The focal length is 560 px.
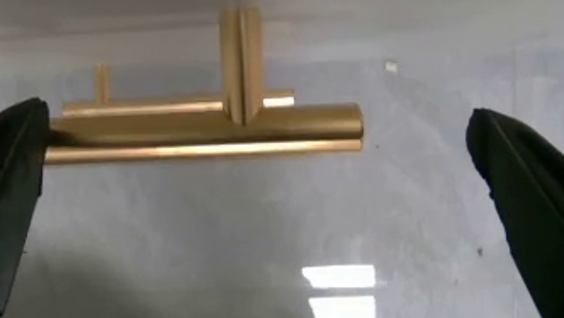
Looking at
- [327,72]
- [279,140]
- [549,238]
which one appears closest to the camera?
[549,238]

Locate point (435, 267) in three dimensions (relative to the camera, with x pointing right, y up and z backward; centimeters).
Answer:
(15.2, -10.9, -58.1)

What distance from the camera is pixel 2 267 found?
9.1 cm

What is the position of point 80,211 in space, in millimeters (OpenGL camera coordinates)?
(-207, -54, -549)

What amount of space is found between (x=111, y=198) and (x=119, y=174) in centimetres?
2.7

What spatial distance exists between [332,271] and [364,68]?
0.207 meters

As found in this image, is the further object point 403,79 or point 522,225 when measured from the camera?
point 403,79

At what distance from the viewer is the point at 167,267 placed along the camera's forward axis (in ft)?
1.872

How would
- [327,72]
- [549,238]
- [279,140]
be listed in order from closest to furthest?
[549,238] < [279,140] < [327,72]

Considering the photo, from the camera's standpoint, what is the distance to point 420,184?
56.7cm

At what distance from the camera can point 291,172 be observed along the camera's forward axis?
0.559 m

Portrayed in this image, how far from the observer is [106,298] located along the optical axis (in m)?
0.576

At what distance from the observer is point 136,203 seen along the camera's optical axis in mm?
554

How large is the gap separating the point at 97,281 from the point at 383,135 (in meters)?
0.329

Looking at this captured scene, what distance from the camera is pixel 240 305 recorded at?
1.911ft

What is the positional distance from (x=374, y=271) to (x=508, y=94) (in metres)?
0.214

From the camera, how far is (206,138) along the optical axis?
5.02 inches

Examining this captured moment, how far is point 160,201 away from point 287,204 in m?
0.129

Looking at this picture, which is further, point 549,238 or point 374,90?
point 374,90

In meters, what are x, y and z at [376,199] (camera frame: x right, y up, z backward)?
(0.091, -0.040, -0.568)

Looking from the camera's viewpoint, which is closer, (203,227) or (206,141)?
(206,141)

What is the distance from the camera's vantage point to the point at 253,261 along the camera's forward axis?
574mm

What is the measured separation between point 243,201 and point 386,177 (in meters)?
0.144
